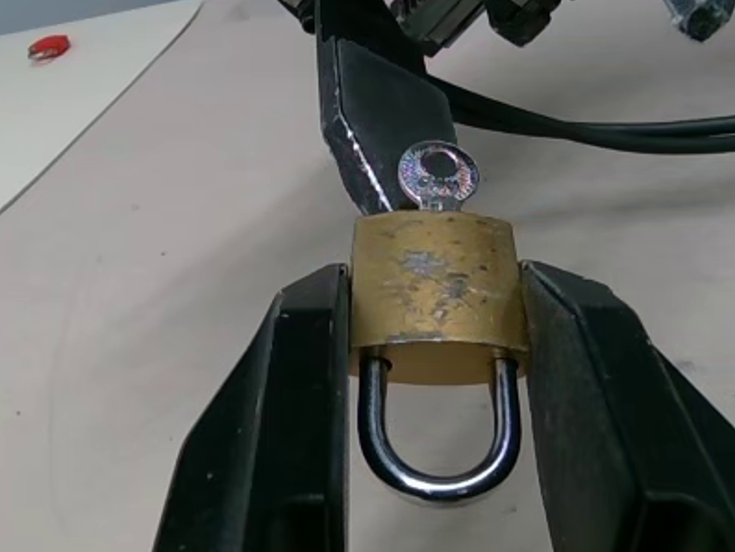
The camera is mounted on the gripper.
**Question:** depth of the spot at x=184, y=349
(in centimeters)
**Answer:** 22.7 cm.

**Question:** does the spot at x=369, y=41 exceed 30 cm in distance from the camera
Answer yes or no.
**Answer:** No.

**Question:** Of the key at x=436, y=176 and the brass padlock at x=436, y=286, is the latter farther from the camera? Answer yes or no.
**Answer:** No.

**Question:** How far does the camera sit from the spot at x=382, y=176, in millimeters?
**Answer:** 112 mm.

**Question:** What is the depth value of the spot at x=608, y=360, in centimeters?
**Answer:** 7.3 cm.

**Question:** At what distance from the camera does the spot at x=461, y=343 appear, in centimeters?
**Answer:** 9.1 cm.

